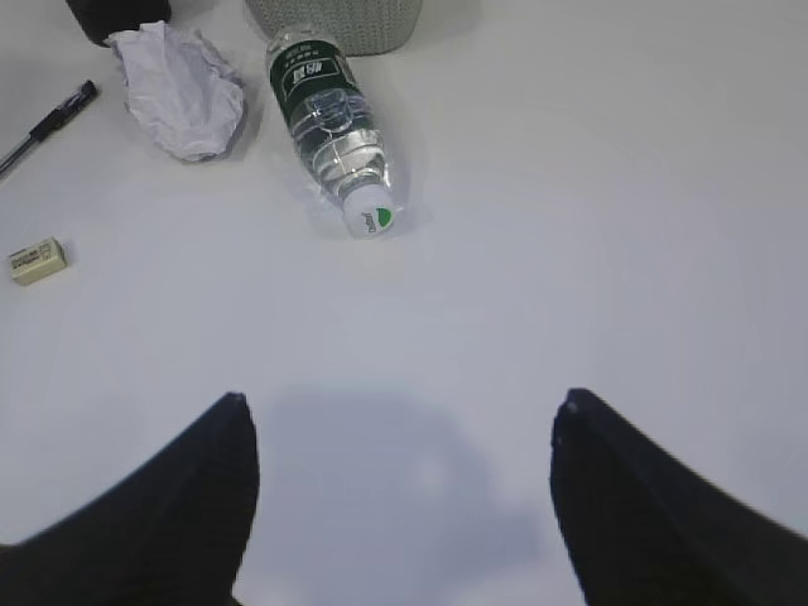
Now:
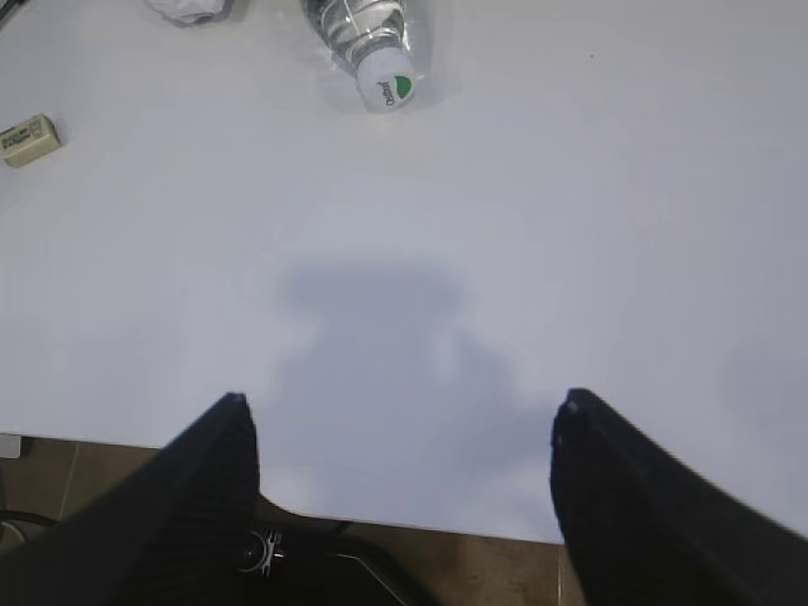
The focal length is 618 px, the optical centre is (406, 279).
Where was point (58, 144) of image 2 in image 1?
[65, 265]
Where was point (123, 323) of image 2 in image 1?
[111, 434]
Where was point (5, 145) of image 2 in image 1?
[15, 266]
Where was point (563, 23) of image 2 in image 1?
[523, 166]
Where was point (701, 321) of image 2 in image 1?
[658, 429]
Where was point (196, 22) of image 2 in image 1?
[200, 160]
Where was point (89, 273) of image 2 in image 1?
[82, 385]
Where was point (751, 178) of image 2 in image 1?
[694, 299]
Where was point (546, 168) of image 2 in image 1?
[511, 289]
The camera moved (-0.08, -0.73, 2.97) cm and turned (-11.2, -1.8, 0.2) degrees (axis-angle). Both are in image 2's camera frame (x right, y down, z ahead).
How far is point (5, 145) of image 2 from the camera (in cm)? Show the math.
Same point in image 1: (15, 266)
Lens distortion: small
Without the rotation = (15, 266) rotated by (11.2, 1.8, -0.2) degrees = (33, 146)
Shift in x = 33 - 5 = 28 px
Pixels from centre = 33 - 406 = -373 px
Depth = (focal length · move right - pixels from centre · move ahead) / shift = (618 · (-0.08) - (-373) · 2.97) / 28 = (-49.44 - (-1107.81)) / 28 = 1058.37 / 28 = 37.8 cm
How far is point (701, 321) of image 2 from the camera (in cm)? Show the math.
Same point in image 1: (658, 429)
Lens distortion: small
Without the rotation = (658, 429) rotated by (11.2, 1.8, -0.2) degrees = (674, 306)
Shift in x = 674 - 701 = -27 px
Pixels from centre = 674 - 406 = 268 px
Depth = (focal length · move right - pixels from centre · move ahead) / shift = (618 · (-0.08) - 268 · 2.97) / (-27) = (-49.44 - 795.96) / (-27) = -845.4 / (-27) = 31.3 cm
